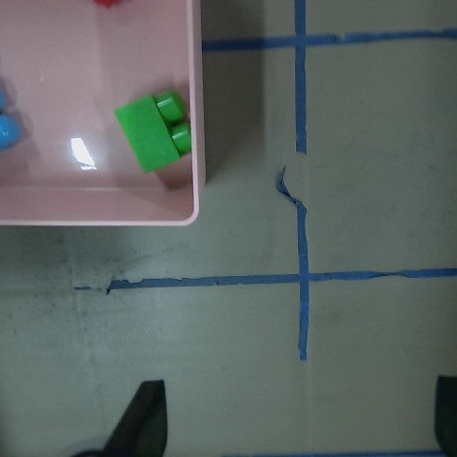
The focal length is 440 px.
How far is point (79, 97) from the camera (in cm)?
42.4
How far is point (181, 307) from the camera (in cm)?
48.9
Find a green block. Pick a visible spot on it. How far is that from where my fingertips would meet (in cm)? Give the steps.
Where the fingertips would meet: at (299, 391), depth ≈ 16.0 cm
Green block: at (159, 140), depth ≈ 40.4 cm
Ahead = object depth - fingertip depth = 40.4 - 16.0 = 24.4 cm
Right of the fingertips ≈ -11.2 cm
Down from the fingertips ≈ -13.8 cm
Distance = sqrt(ahead^2 + right^2 + down^2) = sqrt(24.4^2 + (-11.2)^2 + (-13.8)^2) = 30.2 cm
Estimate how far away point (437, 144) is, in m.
0.437
